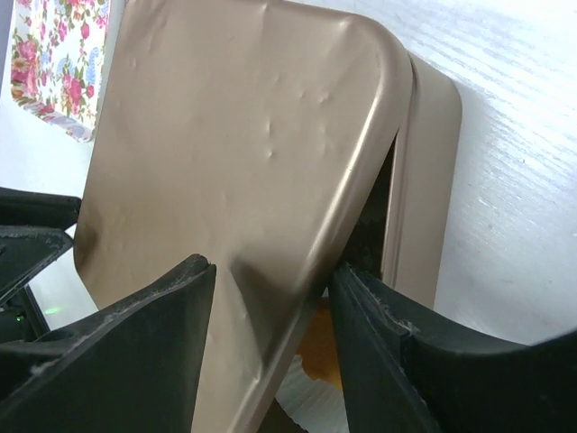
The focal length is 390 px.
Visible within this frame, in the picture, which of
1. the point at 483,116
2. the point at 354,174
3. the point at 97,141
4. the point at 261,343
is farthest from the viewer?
the point at 97,141

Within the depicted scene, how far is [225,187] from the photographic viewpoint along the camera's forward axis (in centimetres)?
15.2

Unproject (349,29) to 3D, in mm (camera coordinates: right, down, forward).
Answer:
(18, -57, 119)

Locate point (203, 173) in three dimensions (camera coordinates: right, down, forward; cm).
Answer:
(-3.5, -1.8, 16.1)

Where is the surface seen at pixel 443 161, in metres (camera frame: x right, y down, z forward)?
(0.062, -0.022, 0.158)

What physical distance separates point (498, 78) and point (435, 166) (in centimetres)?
4.5

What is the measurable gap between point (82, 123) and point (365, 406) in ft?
1.226

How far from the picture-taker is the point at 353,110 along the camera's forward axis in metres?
0.118

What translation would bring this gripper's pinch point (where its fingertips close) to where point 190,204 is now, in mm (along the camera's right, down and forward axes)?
(-35, -23, 17)

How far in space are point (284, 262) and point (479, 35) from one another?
12.3cm

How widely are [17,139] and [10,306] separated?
0.215 m

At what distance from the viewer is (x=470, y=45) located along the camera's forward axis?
0.535 feet

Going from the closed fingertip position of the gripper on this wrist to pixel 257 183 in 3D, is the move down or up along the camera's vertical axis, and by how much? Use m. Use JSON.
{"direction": "up", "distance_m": 0.030}

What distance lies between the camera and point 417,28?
17.5 centimetres

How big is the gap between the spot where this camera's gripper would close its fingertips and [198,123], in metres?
0.066

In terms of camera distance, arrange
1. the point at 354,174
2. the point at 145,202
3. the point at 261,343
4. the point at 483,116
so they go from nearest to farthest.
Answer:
the point at 354,174 < the point at 261,343 < the point at 483,116 < the point at 145,202

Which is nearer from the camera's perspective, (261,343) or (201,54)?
(261,343)

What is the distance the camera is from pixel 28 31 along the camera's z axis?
1.405 ft

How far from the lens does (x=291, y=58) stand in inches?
5.19

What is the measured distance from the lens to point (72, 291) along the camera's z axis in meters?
0.424

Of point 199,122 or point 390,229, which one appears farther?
point 199,122

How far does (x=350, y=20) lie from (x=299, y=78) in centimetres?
2.3

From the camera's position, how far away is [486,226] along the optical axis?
165 mm

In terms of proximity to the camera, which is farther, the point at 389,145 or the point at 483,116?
the point at 483,116

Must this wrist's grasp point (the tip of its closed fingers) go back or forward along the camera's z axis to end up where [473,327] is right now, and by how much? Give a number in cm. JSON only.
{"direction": "forward", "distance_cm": 2.2}

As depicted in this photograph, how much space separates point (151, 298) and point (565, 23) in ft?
0.555

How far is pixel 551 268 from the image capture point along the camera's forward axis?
0.500ft
